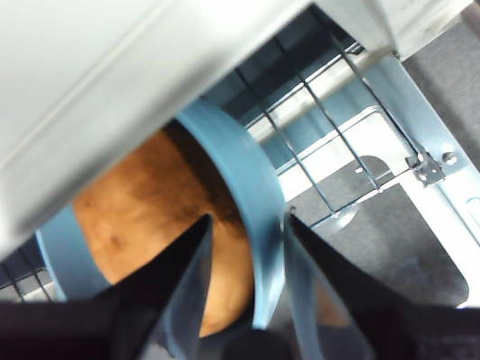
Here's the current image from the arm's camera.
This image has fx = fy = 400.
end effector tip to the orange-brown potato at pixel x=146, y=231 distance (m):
0.039
